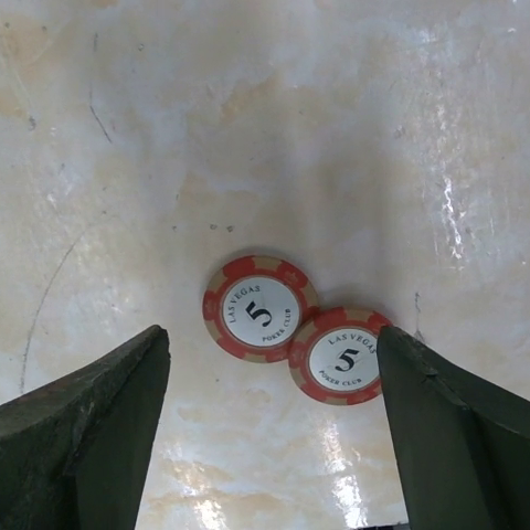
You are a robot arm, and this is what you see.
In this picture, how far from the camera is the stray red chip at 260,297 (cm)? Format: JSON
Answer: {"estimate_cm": 16.2}
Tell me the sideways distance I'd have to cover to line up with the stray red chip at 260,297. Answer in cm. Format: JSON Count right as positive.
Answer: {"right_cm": -0.6}
